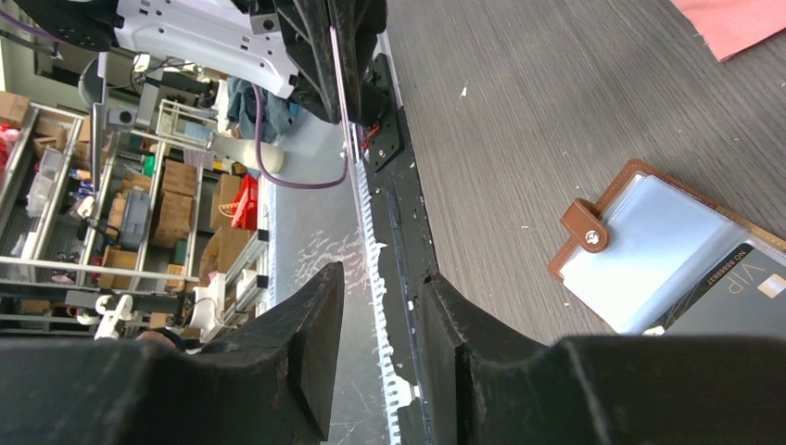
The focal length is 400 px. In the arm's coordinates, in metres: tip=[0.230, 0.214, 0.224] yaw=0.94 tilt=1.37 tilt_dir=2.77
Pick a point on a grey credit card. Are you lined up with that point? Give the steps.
Grey credit card: at (738, 308)
Spot straight below the gripper: (621, 321)
Offset right in the picture ≈ 0.065 m
Offset up in the picture ≈ -0.001 m
Picture right, in the arm's axes = (cos(yaw), sin(yaw)) = (cos(0.94), sin(0.94)) = (0.590, 0.808)
Picture up, in the arm's axes = (-sin(yaw), cos(yaw)) = (-0.808, 0.590)
Move = offset right × picture right + offset up × picture up = 0.065 × (0.590, 0.808) + (-0.001) × (-0.808, 0.590) = (0.039, 0.052) m
New position = tip + move = (0.230, 0.214) + (0.039, 0.052) = (0.269, 0.266) m
Distance to move = √(0.039² + 0.052²) = 0.065 m
Lined up (within 0.02 m)? 0.065 ≥ 0.02, so no
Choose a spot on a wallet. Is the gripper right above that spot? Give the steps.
Wallet: at (653, 235)
Spot straight below the gripper: (621, 321)
Offset right in the picture ≈ 0.034 m
Offset up in the picture ≈ 0.051 m
Picture right, in the arm's axes = (cos(yaw), sin(yaw)) = (cos(0.94), sin(0.94)) = (0.590, 0.808)
Picture up, in the arm's axes = (-sin(yaw), cos(yaw)) = (-0.808, 0.590)
Move = offset right × picture right + offset up × picture up = 0.034 × (0.590, 0.808) + 0.051 × (-0.808, 0.590) = (-0.021, 0.058) m
New position = tip + move = (0.230, 0.214) + (-0.021, 0.058) = (0.209, 0.272) m
Distance to move = √((-0.021)² + 0.058²) = 0.062 m
Lined up (within 0.02 m)? 0.062 ≥ 0.02, so no
